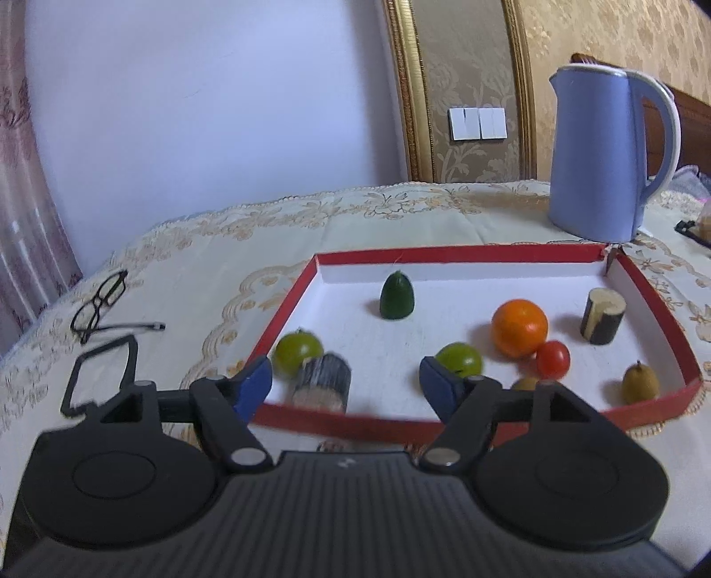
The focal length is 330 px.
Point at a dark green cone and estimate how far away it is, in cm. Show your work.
Position in the image: (397, 295)
Endpoints: (396, 320), (399, 270)
Apparent size = √((399 − 396)² + (320 − 270)²) = 50 px
Real size ≈ 4.2 cm
Distance from the camera = focal length × real size / apparent size = 330 × 4.2 / 50 = 27.7 cm
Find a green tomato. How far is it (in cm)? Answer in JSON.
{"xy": [460, 359], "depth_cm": 18.8}
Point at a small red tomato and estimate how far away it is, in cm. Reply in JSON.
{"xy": [552, 359], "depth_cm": 18.2}
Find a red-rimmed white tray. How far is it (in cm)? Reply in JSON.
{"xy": [462, 254], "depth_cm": 30.4}
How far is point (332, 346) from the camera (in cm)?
26.3
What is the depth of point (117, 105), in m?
0.741
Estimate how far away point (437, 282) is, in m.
0.314
